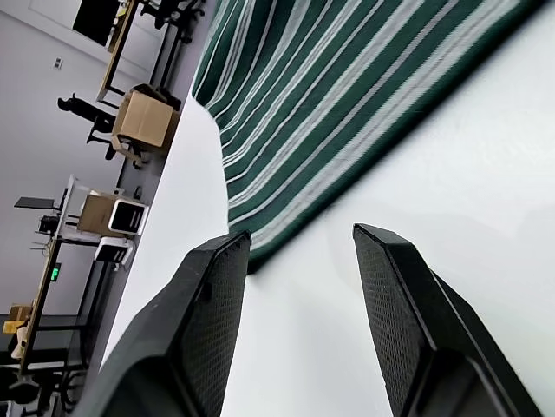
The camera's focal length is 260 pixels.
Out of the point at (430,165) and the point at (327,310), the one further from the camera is the point at (327,310).
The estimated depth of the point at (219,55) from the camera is 10.7 inches.
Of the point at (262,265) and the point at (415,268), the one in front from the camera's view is the point at (415,268).
